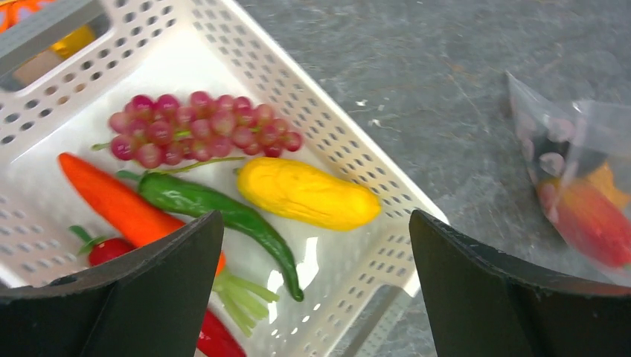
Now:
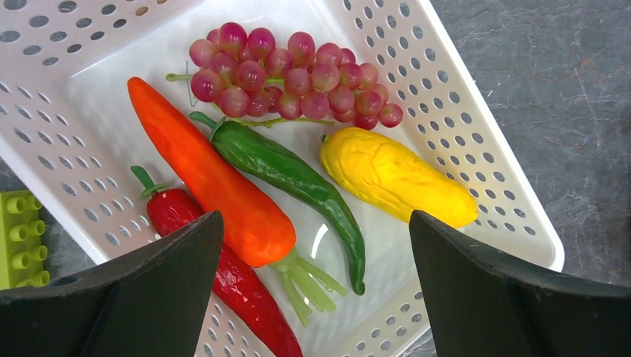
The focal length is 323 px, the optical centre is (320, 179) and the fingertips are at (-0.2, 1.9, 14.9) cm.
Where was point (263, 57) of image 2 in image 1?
[172, 116]
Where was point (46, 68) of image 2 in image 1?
out of view
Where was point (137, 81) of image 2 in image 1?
[65, 155]
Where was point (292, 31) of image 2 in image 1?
[192, 92]
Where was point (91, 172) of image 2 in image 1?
[31, 236]
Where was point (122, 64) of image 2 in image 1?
[54, 144]
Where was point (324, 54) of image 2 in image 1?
[221, 104]
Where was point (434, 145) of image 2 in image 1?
[334, 158]
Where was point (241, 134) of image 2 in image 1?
[162, 181]
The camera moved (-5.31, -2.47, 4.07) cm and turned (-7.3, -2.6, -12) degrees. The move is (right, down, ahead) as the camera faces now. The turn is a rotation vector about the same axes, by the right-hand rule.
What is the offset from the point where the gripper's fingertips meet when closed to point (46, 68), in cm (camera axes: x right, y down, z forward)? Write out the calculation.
Match in image 1: out of view, so can't triangulate
Depth ≈ 18.2 cm
Right of the camera ≈ -15.7 cm
Down from the camera ≈ -6.3 cm
Offset = (right, down, depth) − fingertips = (-15.7, -6.3, 18.2) − (-0.2, 1.9, 14.9) = (-15.5, -8.2, 3.3) cm
Between the fingers? no
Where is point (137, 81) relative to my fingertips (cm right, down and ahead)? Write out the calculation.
Match in image 1: (65, 155)
Lens distortion: small
Without the rotation = (65, 155) rotated by (7.3, 2.6, 12) degrees = (96, 64)
Shift in x = 96 − 137 = -41 px
Pixels from centre = 96 − 320 = -224 px
Depth = (focal length × move right − pixels from centre × move ahead) / shift = (323 × (-5.31) − (-224) × 4.07) / (-41) = (-1715.13 − (-911.68)) / (-41) = -803.45 / (-41) = 19.6 cm
Right of the camera ≈ -11.2 cm
Down from the camera ≈ -6.1 cm
Offset = (right, down, depth) − fingertips = (-11.2, -6.1, 19.6) − (-0.2, 1.9, 14.9) = (-11.0, -8.0, 4.7) cm
Between the fingers? no
